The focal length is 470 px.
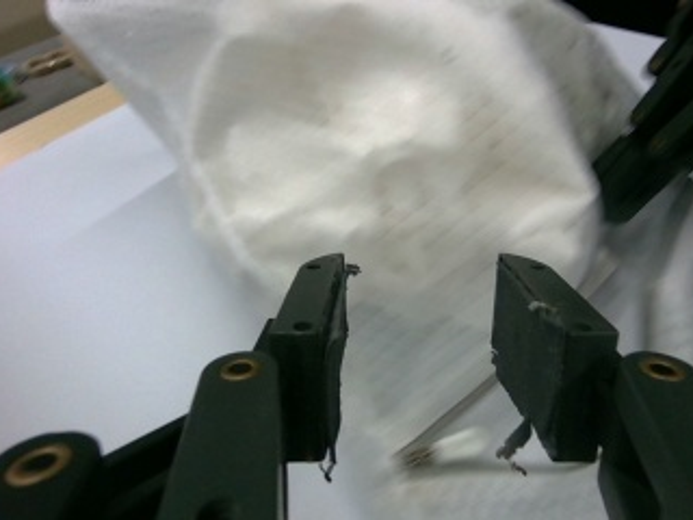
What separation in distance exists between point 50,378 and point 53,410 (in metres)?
0.019

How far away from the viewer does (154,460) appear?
66 mm

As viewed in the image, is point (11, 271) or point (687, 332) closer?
point (687, 332)

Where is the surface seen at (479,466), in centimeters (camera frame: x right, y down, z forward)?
(5.4, 8.3, 18.5)

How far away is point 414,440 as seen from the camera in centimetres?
19.4

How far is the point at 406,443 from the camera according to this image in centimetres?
19.4

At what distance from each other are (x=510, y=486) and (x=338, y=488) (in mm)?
68

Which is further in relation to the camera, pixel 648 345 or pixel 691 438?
pixel 648 345

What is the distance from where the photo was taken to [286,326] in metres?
0.078

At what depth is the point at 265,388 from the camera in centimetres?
6.6

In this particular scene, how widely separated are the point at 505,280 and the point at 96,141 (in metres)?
0.362

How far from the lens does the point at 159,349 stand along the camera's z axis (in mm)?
241

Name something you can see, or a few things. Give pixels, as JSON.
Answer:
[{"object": "bag", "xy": [390, 152]}]

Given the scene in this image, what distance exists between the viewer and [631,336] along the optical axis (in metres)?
0.210

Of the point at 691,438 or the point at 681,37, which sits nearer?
the point at 691,438

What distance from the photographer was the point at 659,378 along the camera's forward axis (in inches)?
2.46

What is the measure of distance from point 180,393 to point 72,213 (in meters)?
0.163

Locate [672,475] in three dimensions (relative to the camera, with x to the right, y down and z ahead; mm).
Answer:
(36, 24, 49)
